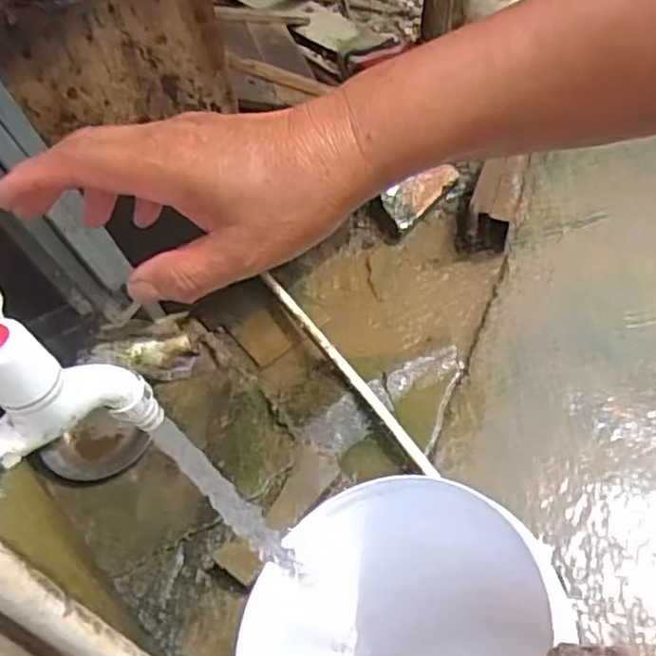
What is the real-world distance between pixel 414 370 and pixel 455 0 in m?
0.734

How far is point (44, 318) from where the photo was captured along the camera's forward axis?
1.092 m

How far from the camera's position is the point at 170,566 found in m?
0.994

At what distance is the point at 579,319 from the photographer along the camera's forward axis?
1403 millimetres

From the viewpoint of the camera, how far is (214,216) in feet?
1.000

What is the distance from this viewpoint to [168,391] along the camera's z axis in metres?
1.166

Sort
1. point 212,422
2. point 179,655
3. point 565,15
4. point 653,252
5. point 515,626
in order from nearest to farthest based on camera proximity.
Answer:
point 565,15
point 515,626
point 179,655
point 212,422
point 653,252

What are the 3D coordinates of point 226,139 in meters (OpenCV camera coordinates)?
(-0.043, -0.080, 0.300)

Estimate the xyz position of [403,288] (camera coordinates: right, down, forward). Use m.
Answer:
(0.159, -0.083, 1.443)

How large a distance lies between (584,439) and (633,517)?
0.162 meters

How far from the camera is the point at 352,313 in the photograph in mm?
1412

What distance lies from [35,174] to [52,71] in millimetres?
683

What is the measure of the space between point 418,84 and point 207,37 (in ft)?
2.527

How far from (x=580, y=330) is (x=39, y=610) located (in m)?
1.227

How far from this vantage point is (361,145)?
11.63 inches

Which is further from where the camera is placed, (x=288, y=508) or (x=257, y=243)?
(x=288, y=508)

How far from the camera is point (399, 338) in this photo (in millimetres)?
1412

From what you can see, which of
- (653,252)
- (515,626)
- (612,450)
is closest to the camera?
(515,626)

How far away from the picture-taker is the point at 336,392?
1.363 metres

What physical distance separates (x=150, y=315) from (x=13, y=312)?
199 mm

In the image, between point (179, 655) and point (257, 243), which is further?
point (179, 655)

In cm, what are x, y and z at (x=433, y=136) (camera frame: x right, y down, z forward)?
(4.5, -8.2, 29.6)

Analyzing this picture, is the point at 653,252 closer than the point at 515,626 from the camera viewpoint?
No
